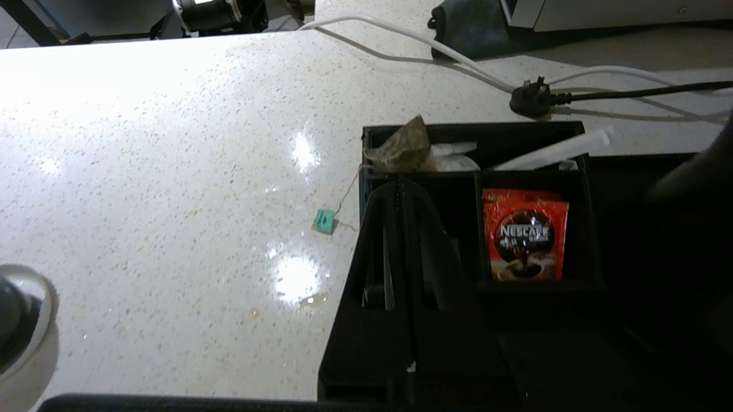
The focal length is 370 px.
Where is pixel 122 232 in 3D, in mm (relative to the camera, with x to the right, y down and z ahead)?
(-233, 24, 346)

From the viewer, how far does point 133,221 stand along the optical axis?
350mm

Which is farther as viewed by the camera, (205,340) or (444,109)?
(444,109)

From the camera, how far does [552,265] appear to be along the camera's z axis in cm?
28.1

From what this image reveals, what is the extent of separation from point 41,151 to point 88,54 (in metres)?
0.14

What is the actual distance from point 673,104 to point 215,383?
1.675 feet

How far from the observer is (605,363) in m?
0.28

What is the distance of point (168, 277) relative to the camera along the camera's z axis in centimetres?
32.4

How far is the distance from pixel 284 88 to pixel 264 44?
0.08m

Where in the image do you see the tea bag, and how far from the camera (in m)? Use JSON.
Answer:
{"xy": [401, 150], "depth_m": 0.248}

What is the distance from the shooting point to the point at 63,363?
11.65 inches

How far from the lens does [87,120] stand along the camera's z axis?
0.41 m

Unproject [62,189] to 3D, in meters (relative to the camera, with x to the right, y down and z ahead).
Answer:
(-0.310, -0.017, 0.371)

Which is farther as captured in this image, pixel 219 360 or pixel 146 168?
pixel 146 168

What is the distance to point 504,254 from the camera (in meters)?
0.29

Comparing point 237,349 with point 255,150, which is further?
point 255,150

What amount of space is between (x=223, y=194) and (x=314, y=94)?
0.489 ft

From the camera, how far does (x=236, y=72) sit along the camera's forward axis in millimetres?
434

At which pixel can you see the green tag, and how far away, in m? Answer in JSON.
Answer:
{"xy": [324, 220], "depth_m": 0.337}
